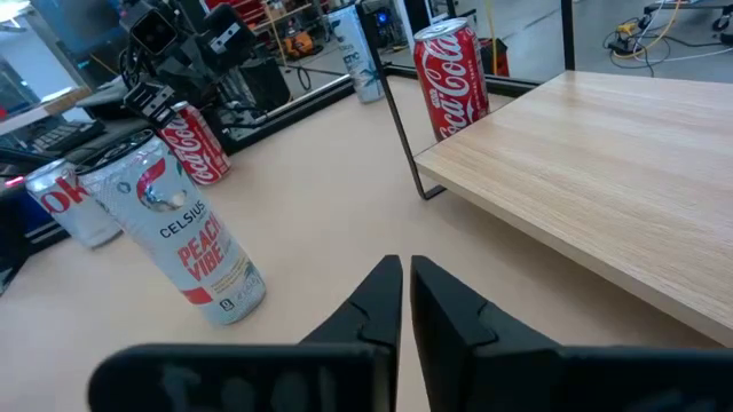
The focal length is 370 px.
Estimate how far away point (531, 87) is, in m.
0.461
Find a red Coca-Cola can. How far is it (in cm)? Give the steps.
Location: (449, 66)
Endpoints: (422, 86), (482, 69)
Size in pixels = √((482 − 422)² + (86 − 69)²) = 62 px
True size ≈ 6.2 cm
Distance from the camera = focal length × true size / size in pixels = 370 × 6.2 / 62 = 37.0 cm
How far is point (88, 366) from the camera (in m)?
0.300
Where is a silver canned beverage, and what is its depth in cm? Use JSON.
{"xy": [139, 182], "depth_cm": 23.6}
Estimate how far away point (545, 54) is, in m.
2.219
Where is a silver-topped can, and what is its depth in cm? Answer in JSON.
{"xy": [341, 17], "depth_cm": 58.7}
